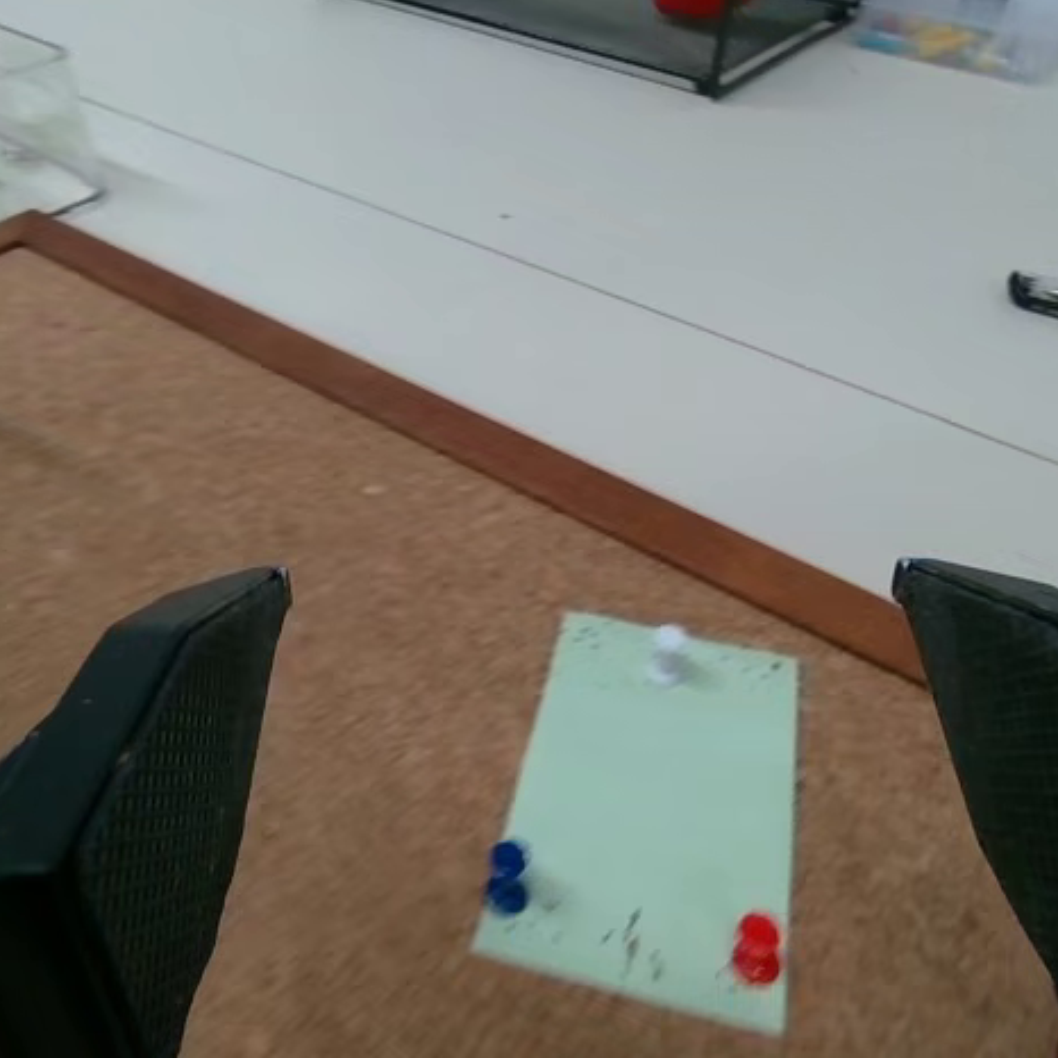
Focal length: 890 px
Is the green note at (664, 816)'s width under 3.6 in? Yes.
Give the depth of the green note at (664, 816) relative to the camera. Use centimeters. 16.0
